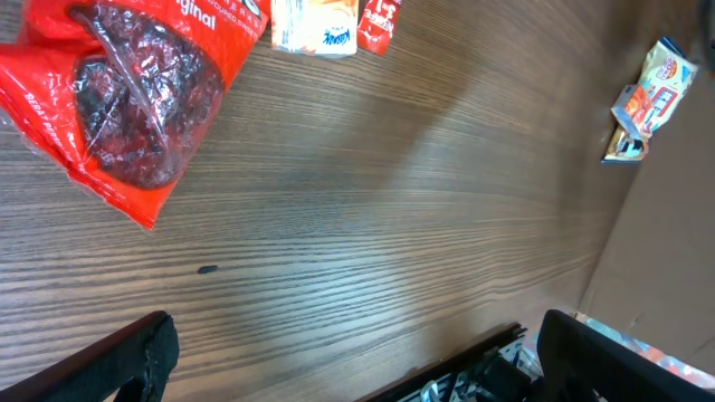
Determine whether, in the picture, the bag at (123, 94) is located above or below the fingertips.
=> The bag at (123, 94) appears above the fingertips in the picture.
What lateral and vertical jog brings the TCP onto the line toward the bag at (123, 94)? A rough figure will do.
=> Aiming the tool tip at the bag at (123, 94) without moving forward requires 10 cm left and 5 cm up.
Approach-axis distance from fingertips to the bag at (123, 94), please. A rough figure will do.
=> Along the gripper's pointing direction, the bag at (123, 94) lies ahead of the fingertips by 8 cm.
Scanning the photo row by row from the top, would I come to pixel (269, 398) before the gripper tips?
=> No.
